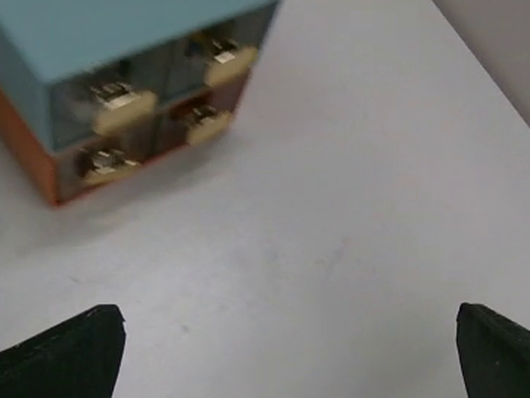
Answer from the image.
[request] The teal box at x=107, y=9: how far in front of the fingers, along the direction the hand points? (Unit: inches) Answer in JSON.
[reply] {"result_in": 8.6}
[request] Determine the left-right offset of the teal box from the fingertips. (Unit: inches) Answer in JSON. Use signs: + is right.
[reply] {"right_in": -4.1}
